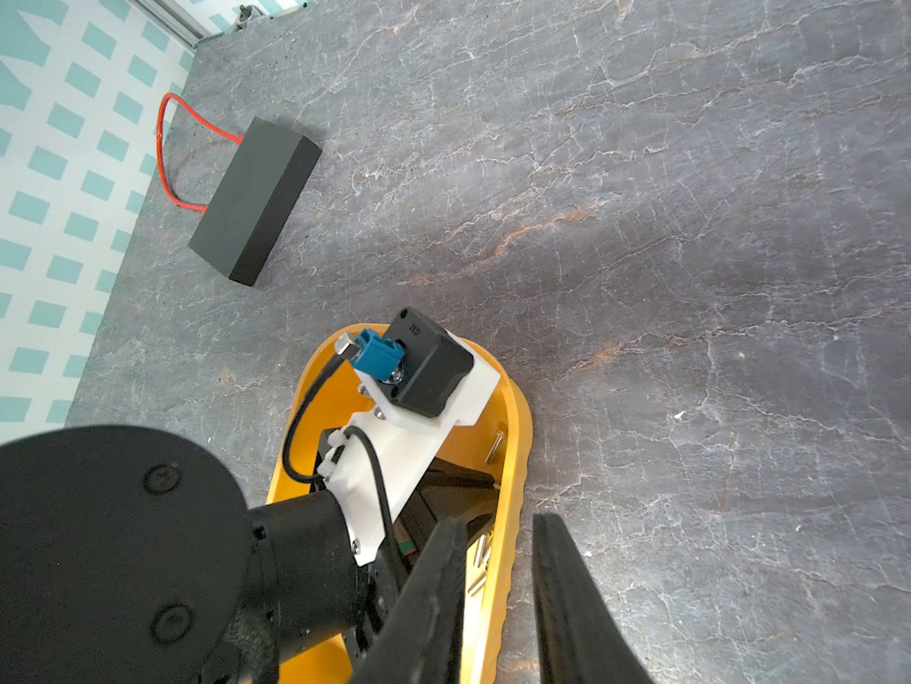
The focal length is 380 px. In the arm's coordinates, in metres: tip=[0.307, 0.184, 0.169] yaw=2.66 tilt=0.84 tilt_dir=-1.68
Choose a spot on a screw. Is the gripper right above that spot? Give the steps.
Screw: at (171, 625)
Going straight down, the gripper lands at: (599, 496)
Offset right in the picture ≈ -0.062 m
Offset up in the picture ≈ -0.012 m
Picture right, in the arm's axes = (cos(yaw), sin(yaw)) = (cos(2.66), sin(2.66)) = (-0.886, 0.463)
Picture up, in the arm's axes = (-sin(yaw), cos(yaw)) = (-0.463, -0.886)
Move = offset right · picture right + offset up · picture up = -0.062 · (-0.886, 0.463) + (-0.012) · (-0.463, -0.886) = (0.060, -0.018) m
Goal = tip + move = (0.307, 0.184) + (0.060, -0.018) = (0.367, 0.166) m
Distance to move = √(0.060² + (-0.018)²) = 0.063 m
Lined up (within 0.02 m)? 0.063 ≥ 0.02, so no
